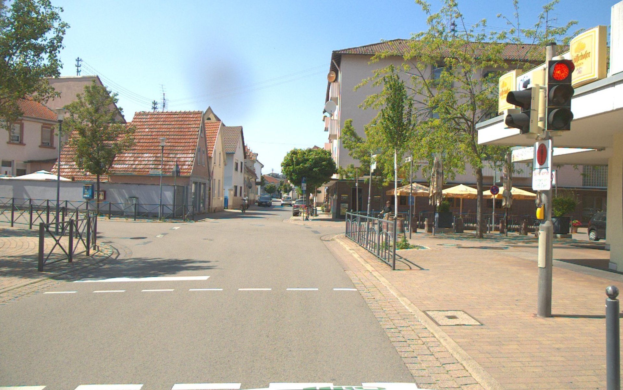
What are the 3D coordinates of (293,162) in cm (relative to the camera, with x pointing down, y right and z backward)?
(-201, -164, -3783)

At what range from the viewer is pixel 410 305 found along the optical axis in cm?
712

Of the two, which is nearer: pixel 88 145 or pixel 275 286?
pixel 275 286

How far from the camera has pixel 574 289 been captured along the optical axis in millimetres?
8238

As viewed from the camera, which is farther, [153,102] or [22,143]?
[153,102]

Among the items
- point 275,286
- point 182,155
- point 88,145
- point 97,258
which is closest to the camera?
point 275,286

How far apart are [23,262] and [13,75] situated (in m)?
3.91

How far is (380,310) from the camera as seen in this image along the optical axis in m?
6.92

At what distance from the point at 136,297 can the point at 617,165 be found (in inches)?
378

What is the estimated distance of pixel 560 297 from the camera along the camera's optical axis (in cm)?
750

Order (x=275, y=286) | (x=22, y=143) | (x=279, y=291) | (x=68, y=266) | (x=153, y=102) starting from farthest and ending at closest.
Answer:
(x=153, y=102) → (x=22, y=143) → (x=68, y=266) → (x=275, y=286) → (x=279, y=291)

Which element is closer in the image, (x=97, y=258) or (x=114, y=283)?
(x=114, y=283)

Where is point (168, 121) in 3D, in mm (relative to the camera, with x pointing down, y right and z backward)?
(-5254, -11544, -40875)

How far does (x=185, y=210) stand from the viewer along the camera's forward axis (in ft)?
120

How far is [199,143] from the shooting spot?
3970cm

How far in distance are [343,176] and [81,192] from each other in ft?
57.1

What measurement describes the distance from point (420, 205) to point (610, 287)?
3230cm

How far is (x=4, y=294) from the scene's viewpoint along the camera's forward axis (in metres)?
8.00

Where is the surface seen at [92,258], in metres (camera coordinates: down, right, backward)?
(1.56, -5.50, -12.88)

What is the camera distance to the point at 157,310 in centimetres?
684

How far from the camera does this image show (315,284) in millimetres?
8800

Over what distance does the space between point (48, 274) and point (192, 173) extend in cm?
2782

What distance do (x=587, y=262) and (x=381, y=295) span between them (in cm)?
640
